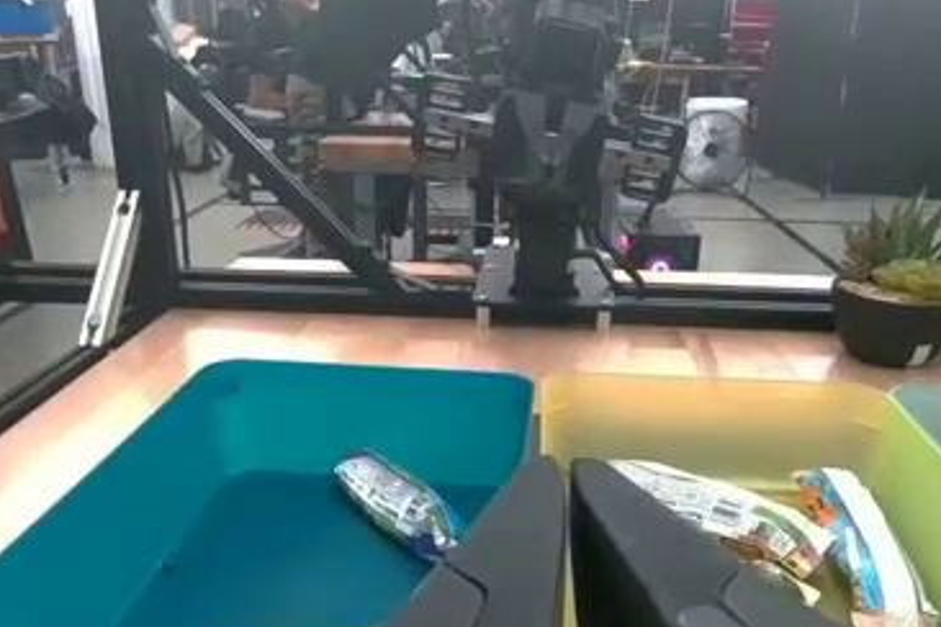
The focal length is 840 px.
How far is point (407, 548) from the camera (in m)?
0.42
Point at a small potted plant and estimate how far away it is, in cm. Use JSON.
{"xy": [911, 299], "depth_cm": 63.9}
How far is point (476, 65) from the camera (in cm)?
60.2
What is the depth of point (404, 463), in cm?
48.6
